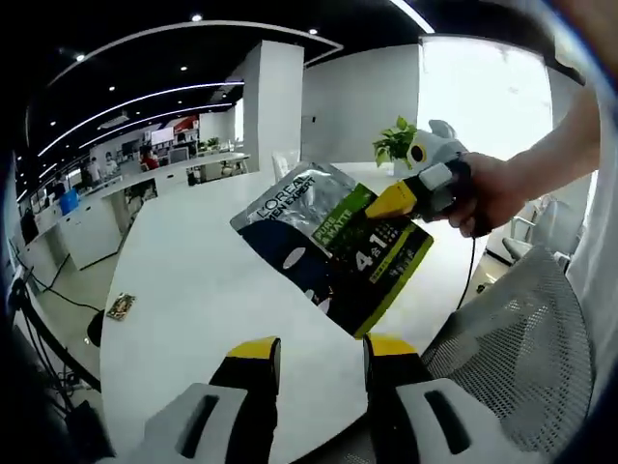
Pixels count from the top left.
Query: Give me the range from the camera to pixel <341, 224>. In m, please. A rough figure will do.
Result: 0.17 m.
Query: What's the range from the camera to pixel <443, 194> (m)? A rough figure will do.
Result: 0.18 m.
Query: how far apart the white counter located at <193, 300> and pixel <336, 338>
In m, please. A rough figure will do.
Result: 0.22 m.
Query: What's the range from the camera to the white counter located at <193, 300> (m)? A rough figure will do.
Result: 0.27 m.
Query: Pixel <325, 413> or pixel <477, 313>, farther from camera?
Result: Pixel <477, 313>.
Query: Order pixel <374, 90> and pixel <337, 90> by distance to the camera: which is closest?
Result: Pixel <374, 90>.
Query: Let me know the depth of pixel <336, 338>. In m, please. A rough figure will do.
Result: 0.23 m.
